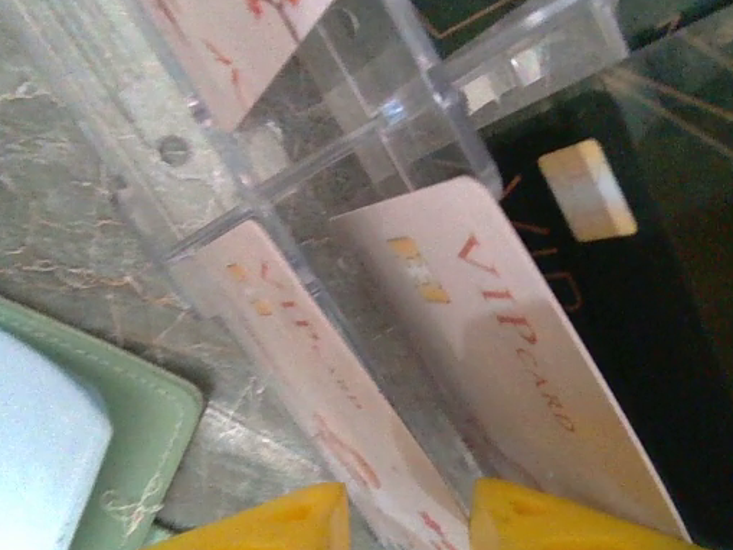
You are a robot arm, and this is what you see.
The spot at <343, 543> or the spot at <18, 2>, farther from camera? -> The spot at <18, 2>.
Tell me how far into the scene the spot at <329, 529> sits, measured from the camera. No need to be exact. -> 3 inches.
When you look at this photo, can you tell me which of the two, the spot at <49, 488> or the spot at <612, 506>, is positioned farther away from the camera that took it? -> The spot at <49, 488>.
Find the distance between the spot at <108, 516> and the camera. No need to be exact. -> 6 inches.
